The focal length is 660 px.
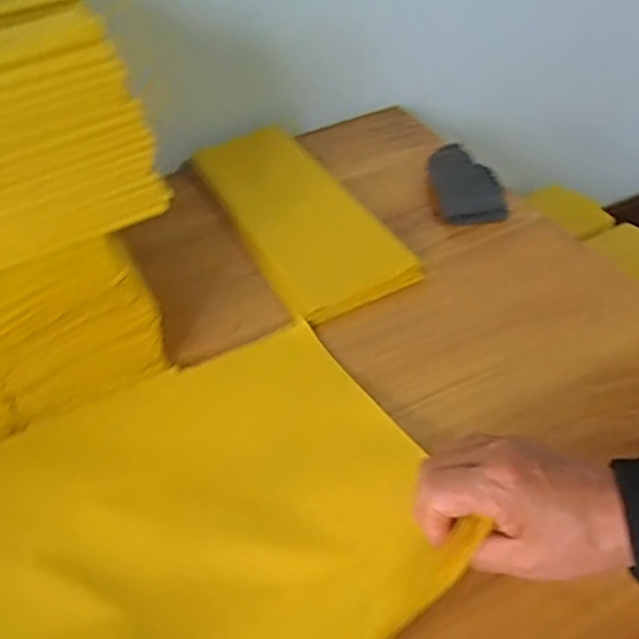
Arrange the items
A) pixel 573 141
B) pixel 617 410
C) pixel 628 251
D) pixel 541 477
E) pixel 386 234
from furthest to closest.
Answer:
pixel 573 141
pixel 628 251
pixel 386 234
pixel 617 410
pixel 541 477

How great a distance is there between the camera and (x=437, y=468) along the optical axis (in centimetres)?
36.2

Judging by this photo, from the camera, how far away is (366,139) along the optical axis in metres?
0.807

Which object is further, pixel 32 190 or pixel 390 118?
pixel 390 118

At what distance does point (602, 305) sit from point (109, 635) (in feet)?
1.482

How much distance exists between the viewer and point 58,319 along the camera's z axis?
490mm

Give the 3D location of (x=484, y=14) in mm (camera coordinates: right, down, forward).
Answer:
(316, -585, 1270)

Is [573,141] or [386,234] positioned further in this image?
[573,141]

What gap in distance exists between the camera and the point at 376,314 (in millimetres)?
583

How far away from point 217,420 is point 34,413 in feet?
0.496

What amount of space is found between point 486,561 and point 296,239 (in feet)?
1.274

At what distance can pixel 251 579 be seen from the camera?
1.341ft

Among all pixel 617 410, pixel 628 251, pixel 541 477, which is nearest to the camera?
pixel 541 477

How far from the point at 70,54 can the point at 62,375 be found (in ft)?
0.777

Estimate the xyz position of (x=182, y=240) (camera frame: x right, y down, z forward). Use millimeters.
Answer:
(-144, -83, 697)

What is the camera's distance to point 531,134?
4.266 ft

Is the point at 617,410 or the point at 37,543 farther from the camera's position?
the point at 617,410

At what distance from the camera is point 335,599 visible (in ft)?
1.279

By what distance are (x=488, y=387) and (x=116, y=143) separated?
33.8 centimetres

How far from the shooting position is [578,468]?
0.341m

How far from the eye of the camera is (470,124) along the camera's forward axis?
133.4 centimetres

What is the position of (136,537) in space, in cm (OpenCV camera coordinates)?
(-12.1, 14.4, 43.8)

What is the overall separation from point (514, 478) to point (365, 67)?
46.84 inches
